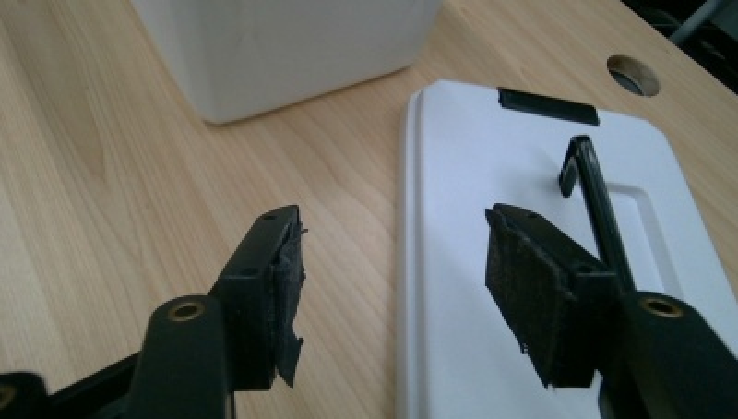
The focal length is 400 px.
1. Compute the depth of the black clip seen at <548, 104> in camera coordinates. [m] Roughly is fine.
0.26 m.
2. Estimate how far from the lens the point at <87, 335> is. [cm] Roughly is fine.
17 cm.
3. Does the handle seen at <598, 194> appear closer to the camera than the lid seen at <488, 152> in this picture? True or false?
True.
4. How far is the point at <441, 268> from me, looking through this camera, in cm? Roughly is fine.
19 cm.
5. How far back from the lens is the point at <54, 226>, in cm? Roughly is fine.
18 cm.
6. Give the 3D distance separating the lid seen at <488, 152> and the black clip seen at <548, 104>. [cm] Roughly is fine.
7 cm.
